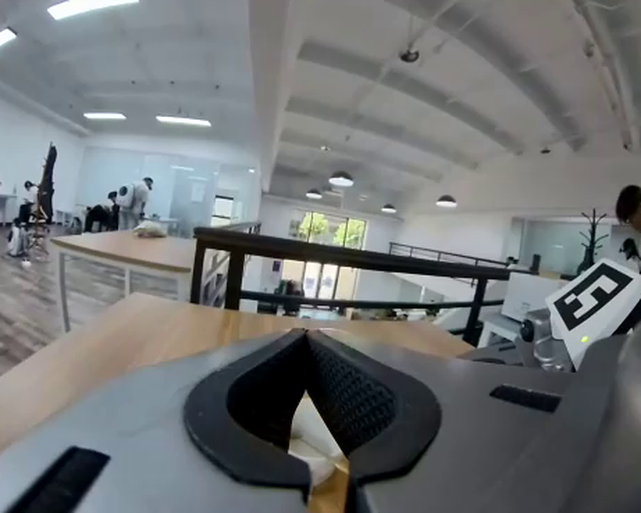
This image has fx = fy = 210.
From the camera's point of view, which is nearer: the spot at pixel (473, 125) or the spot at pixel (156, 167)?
spot at pixel (473, 125)
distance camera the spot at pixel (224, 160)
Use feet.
14.3
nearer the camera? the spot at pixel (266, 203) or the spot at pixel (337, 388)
spot at pixel (337, 388)
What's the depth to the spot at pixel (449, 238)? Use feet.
18.3
